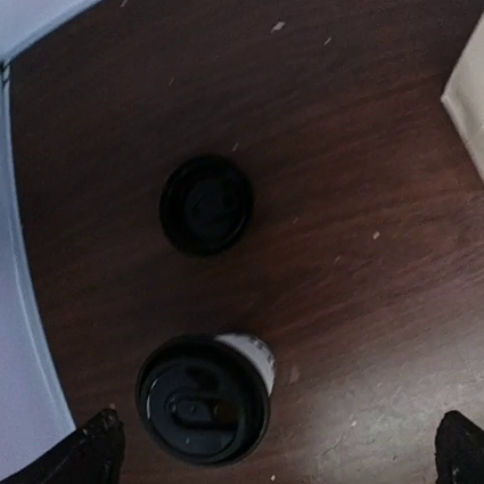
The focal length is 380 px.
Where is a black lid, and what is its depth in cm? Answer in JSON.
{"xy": [206, 202], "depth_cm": 34.8}
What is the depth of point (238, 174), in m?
0.323
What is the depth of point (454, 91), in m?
0.296
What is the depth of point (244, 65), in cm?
36.2
